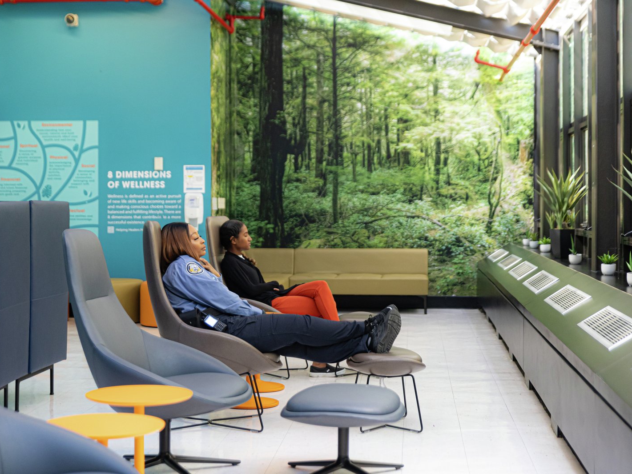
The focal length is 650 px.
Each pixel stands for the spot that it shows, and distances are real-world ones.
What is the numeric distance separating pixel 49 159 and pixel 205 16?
2468 mm

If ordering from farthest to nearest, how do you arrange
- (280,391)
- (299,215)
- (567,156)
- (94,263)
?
(299,215) > (567,156) > (280,391) > (94,263)

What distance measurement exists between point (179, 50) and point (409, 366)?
206 inches

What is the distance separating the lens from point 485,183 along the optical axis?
27.6 ft

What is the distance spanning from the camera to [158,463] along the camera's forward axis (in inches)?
118

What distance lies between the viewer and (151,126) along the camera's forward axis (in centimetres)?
745

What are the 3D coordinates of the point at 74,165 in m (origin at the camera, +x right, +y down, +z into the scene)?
(-2.83, -0.83, 7.52)

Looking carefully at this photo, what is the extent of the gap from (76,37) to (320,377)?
5092 millimetres

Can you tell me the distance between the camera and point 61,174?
753 centimetres

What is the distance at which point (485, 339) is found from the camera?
631cm

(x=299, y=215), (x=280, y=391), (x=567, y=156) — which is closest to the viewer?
(x=280, y=391)

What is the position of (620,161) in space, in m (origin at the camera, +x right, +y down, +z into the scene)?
(2.26, -0.56, 4.88)

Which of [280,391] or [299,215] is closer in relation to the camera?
[280,391]

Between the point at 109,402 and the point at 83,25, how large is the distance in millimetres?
6401

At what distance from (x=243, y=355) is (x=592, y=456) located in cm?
183

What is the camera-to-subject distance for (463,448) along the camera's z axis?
11.0 ft

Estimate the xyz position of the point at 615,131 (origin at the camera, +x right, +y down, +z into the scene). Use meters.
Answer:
(2.25, -0.79, 4.93)

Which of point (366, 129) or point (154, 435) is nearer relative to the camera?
point (154, 435)

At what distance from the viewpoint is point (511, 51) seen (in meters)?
8.40

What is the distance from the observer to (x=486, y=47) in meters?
8.33

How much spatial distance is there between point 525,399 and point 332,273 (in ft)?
14.0

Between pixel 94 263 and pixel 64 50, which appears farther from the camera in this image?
pixel 64 50

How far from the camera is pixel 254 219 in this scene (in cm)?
871
